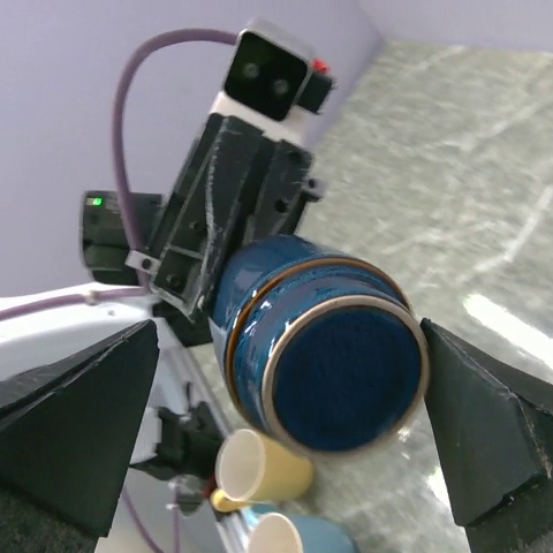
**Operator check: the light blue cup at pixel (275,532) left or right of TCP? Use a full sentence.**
In this image, the light blue cup at pixel (275,532) sits on the gripper's left.

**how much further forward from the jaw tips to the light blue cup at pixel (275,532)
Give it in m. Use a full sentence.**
Measured along the approach axis, the fingertips are short of the light blue cup at pixel (275,532) by 0.014m.

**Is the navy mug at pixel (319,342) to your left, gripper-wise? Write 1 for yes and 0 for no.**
0

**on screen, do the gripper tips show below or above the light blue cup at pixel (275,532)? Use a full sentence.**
The gripper tips appear above the light blue cup at pixel (275,532) in the photo.

